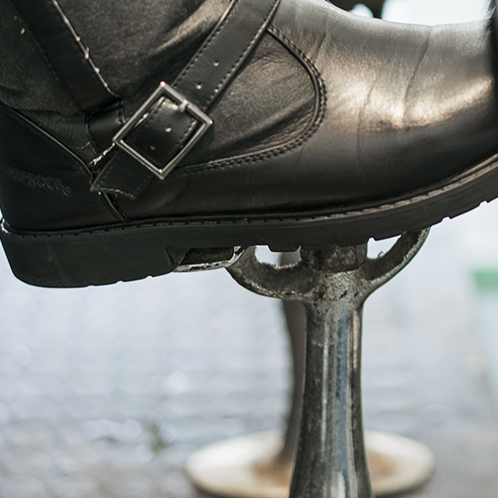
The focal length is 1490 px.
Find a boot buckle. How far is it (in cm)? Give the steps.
Location: (141, 119)
Opposite edges: (129, 155), (194, 102)
Size in the image = sqrt((194 - 129)**2 + (155 - 102)**2) = 84 px
Physical size ~ 4.4 cm
Distance = focal length * physical size / size in the image = 1490 * 4.4 / 84 = 78.0 cm
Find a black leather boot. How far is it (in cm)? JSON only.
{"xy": [188, 70], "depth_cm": 80.5}
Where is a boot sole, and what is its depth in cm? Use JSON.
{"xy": [243, 231], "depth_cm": 83.1}
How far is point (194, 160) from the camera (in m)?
0.809
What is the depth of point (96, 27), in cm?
78.1
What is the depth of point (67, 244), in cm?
84.6
